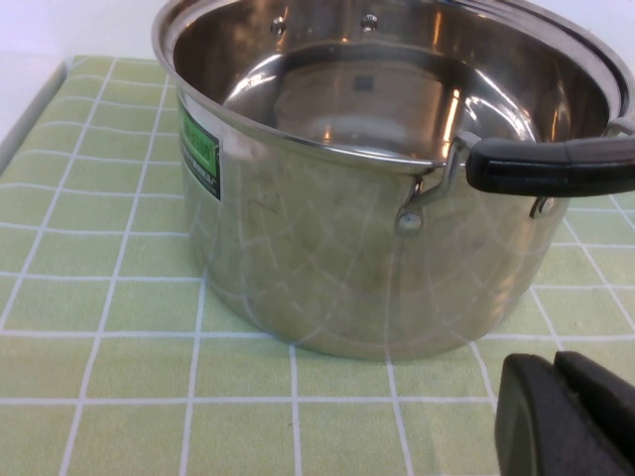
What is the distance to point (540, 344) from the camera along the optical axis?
34.1 centimetres

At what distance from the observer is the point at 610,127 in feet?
0.709

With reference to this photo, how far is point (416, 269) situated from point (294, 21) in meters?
0.220

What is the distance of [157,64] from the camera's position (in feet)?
1.918

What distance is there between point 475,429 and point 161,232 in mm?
225

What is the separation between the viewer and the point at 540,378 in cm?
9.9

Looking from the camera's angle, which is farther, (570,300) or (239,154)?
(570,300)

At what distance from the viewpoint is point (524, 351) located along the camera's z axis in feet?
1.101

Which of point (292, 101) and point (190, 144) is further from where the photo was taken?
point (292, 101)

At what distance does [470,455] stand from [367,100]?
0.265 metres

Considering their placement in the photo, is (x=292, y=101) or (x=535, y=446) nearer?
(x=535, y=446)

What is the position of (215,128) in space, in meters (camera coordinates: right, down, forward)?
(-0.042, -0.051, 0.258)

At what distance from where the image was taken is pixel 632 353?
341 millimetres

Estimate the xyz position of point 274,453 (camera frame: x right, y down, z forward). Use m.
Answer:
(-0.018, 0.095, 0.274)

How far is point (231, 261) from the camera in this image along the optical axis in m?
0.306

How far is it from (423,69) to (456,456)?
0.265m

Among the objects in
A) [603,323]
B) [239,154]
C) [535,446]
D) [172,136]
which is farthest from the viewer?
[172,136]

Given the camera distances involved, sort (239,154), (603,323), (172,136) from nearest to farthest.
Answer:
(239,154) < (603,323) < (172,136)

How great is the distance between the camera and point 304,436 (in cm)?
28.2

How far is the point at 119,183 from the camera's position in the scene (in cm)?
42.8

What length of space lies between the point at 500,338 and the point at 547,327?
32 mm

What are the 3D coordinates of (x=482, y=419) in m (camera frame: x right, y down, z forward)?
(0.083, 0.086, 0.297)

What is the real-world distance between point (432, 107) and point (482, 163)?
27.0 cm
